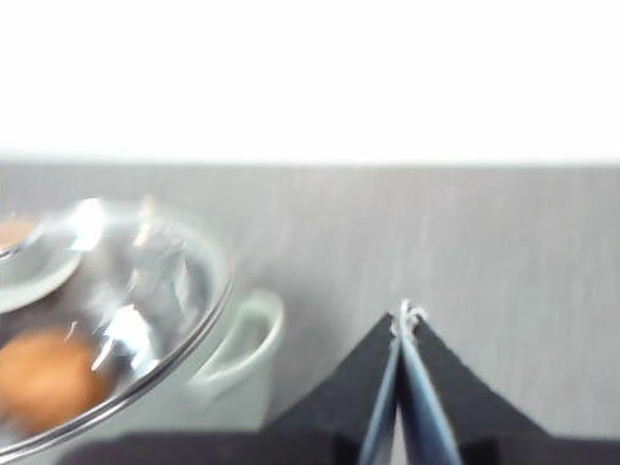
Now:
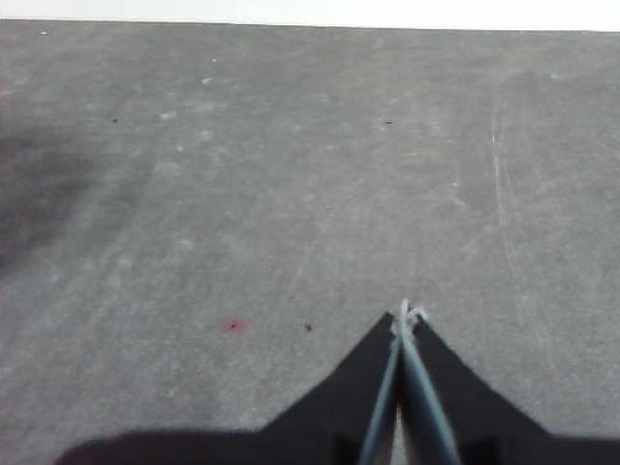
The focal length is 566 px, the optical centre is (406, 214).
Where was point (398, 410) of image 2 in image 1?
on the gripper
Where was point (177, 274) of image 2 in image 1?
hidden
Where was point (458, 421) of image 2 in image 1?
on the gripper
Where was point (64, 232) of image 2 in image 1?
hidden
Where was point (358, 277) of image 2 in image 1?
out of view
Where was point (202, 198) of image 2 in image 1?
hidden
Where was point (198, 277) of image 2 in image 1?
hidden
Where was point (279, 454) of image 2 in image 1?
on the gripper
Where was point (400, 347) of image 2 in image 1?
on the gripper
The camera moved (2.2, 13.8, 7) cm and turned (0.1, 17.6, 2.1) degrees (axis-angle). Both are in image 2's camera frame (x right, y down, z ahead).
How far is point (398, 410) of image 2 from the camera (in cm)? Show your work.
Match in image 1: it moves with the camera, so can't triangulate
Depth ≈ 12.0 cm
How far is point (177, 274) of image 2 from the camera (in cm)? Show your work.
Match in image 1: hidden, so can't triangulate
Depth ≈ 31.7 cm
